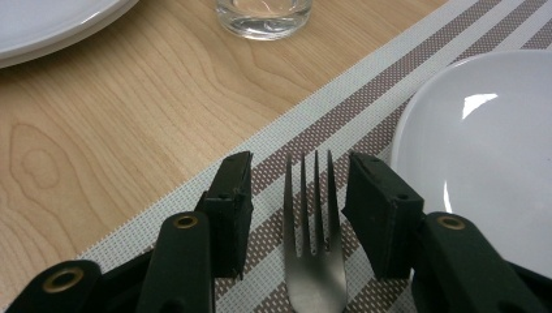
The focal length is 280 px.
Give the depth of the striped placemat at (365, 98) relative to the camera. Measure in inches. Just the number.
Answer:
6.2
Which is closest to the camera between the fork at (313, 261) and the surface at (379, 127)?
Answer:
fork at (313, 261)
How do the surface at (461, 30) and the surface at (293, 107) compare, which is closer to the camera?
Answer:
surface at (293, 107)
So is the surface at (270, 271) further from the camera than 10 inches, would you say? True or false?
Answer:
false
